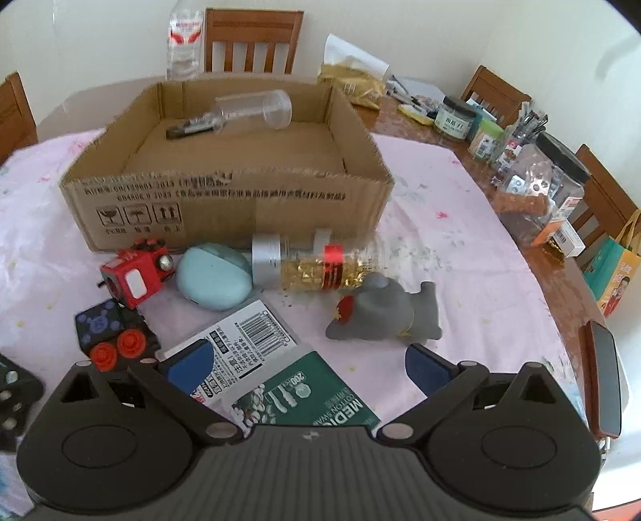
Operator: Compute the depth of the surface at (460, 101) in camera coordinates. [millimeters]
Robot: 458
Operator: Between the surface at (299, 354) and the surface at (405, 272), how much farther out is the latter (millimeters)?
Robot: 71
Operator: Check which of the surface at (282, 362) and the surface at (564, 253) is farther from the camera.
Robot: surface at (564, 253)
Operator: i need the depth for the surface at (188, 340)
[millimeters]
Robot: 179
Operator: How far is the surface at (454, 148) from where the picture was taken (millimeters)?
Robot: 474
